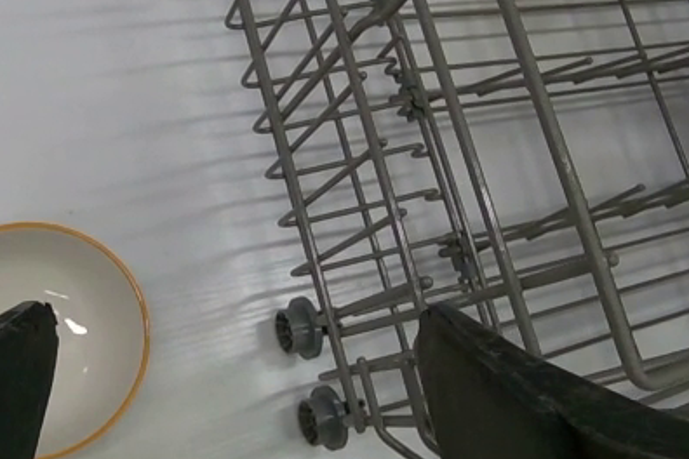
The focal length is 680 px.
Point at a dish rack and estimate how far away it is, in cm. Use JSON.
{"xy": [526, 139], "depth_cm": 49.5}
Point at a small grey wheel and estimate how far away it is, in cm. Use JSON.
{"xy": [321, 414], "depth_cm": 37.0}
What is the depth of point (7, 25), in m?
0.402
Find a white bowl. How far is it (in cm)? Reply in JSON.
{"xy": [0, 266], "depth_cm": 34.4}
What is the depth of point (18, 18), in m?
0.405
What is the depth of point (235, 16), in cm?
45.4
